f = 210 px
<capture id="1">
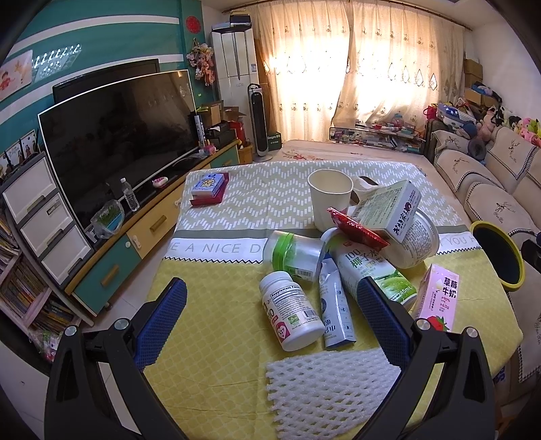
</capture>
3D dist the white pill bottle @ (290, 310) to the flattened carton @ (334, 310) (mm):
54
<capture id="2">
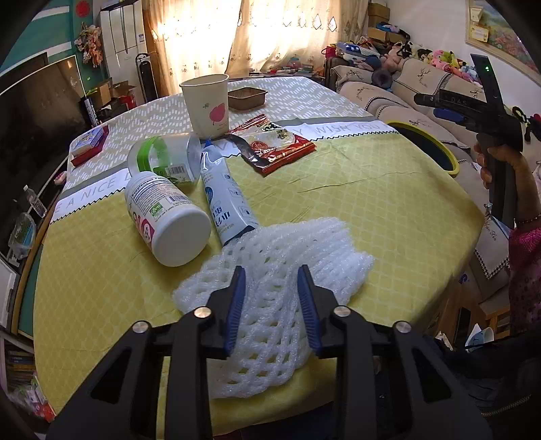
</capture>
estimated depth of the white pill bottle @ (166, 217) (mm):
116
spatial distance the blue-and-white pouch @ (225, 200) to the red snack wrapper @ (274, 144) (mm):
115
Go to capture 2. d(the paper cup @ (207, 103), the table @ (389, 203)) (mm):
240
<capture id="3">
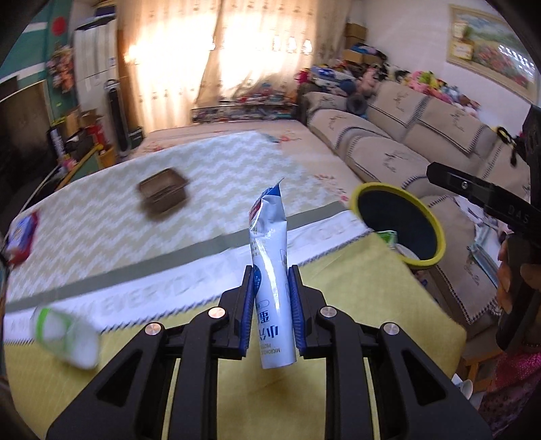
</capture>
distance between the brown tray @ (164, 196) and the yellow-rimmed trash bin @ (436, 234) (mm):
522
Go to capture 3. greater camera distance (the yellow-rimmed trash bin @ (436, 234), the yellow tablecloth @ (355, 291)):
yellow-rimmed trash bin
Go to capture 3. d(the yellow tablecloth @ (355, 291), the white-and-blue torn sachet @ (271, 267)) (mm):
129
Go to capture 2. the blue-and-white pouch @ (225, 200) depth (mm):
158
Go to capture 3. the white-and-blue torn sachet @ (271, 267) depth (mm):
111
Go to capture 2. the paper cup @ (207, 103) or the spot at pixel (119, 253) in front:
spot at pixel (119, 253)
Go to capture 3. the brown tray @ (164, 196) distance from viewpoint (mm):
248
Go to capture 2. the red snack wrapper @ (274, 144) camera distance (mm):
235
